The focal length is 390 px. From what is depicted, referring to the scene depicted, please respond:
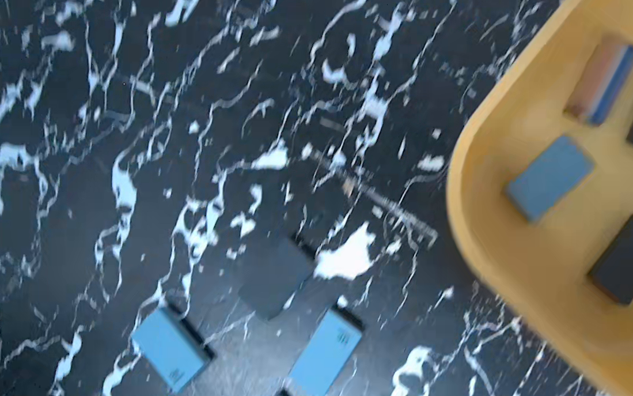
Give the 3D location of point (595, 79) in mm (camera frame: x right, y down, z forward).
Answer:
(154, -62, 199)

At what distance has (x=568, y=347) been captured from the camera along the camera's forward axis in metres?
0.142

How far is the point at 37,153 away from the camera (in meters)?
0.294

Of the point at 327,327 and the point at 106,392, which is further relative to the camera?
the point at 106,392

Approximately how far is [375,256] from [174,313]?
132mm

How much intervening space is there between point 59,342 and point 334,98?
22.8cm

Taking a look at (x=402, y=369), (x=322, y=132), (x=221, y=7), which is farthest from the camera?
(x=221, y=7)

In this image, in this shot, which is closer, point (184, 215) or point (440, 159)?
point (440, 159)

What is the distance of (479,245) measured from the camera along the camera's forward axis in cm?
15.9

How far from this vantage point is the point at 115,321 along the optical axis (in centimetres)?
26.6

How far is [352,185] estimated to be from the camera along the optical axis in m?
0.241

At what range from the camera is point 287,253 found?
23.6 cm

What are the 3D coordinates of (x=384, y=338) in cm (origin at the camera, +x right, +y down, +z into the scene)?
(4.1, 7.9, 22.4)

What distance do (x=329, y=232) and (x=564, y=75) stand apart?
163 millimetres

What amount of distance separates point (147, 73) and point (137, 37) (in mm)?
24

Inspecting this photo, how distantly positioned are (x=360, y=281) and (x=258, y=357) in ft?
0.254

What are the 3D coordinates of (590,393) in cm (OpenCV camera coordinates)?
(15.7, 10.5, 19.0)

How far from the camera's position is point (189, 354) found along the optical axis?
0.241 meters

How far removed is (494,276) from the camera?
0.153 meters

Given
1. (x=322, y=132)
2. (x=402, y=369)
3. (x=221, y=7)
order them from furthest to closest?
(x=221, y=7) → (x=322, y=132) → (x=402, y=369)

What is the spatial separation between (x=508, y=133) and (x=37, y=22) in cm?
31.3

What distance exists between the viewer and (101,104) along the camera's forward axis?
28.8 cm

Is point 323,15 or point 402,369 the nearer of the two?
point 402,369
